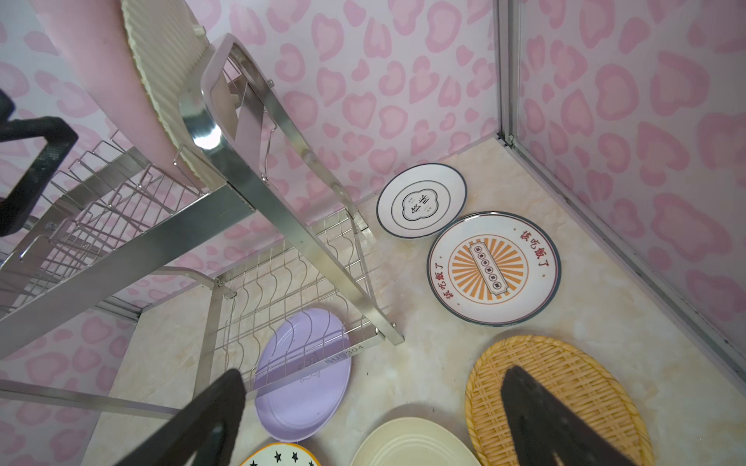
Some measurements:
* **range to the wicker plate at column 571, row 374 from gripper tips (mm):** 349
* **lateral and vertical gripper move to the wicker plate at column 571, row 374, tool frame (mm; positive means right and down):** [247, 198]
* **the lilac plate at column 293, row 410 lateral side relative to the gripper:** left
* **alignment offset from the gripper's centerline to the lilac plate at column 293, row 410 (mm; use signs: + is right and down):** [-128, 362]
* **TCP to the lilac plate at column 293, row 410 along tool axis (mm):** 209
